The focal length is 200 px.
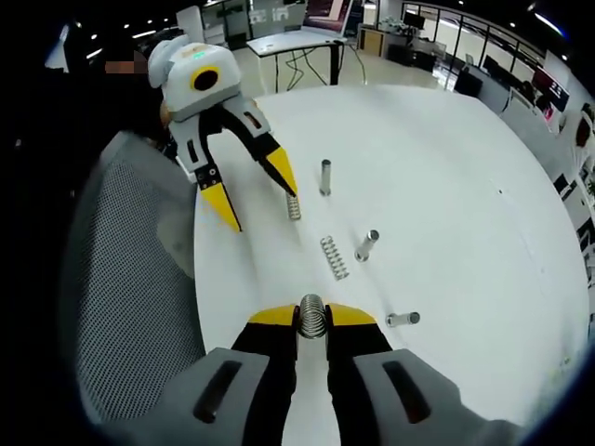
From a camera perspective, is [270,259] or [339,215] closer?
[270,259]

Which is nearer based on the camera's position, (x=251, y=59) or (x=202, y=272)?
(x=202, y=272)

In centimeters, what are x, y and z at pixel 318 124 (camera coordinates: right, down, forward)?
(2.9, -20.5, 38.2)

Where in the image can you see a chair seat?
(130, 278)

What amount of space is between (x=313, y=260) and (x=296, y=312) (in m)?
0.13

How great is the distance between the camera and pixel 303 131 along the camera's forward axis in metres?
0.37

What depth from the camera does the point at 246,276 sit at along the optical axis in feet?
0.74

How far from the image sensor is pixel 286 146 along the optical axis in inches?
13.66

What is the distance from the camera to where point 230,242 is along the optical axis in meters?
0.25

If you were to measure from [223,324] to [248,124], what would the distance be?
0.735 ft

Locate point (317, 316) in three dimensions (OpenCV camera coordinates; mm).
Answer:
(8, 59, 111)

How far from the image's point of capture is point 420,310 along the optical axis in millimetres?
187

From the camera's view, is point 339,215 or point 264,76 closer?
point 339,215

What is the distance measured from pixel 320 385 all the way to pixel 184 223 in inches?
12.17

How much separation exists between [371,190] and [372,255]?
104 mm

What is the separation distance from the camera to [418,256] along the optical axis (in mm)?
223

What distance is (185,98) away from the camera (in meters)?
0.12

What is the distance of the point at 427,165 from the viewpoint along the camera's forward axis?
309mm
